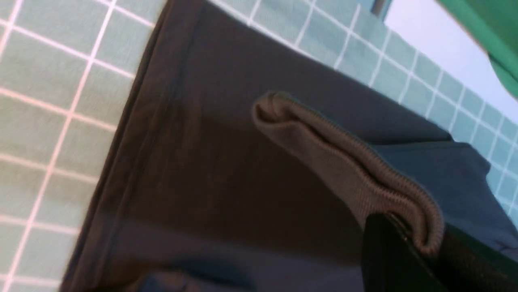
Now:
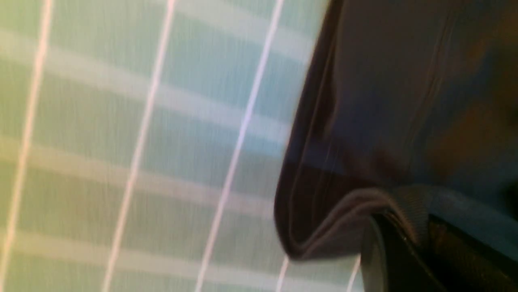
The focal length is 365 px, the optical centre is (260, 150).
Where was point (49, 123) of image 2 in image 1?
out of view
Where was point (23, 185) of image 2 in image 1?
out of view
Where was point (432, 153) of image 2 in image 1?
out of view
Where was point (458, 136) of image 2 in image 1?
out of view
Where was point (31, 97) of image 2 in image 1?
out of view
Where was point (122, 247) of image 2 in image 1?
out of view
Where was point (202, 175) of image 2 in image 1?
out of view
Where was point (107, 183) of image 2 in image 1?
out of view
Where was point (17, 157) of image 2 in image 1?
out of view
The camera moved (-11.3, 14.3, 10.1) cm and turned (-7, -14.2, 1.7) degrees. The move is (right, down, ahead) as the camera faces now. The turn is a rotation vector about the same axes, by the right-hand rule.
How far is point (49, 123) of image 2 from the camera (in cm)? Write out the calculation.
In image 1: out of view, so can't triangulate
Estimated depth ≈ 16.8 cm
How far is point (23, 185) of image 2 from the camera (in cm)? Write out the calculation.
In image 1: out of view, so can't triangulate
Estimated depth ≈ 17.2 cm
